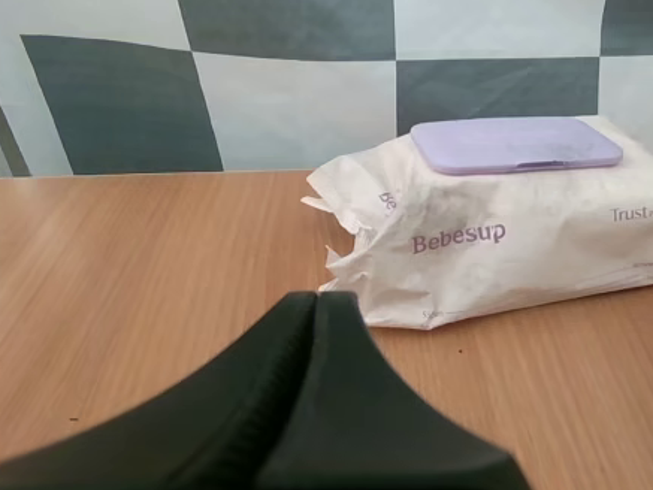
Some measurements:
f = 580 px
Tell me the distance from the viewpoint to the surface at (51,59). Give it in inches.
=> approximately 18.4 inches
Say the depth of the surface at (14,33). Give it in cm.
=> approximately 45.7 centimeters
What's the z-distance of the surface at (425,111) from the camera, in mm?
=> approximately 430 millimeters
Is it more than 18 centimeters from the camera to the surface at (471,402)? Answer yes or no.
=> yes
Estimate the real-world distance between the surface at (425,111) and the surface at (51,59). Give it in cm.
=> approximately 29.1 centimeters
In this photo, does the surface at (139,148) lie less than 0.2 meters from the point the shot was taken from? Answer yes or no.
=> no
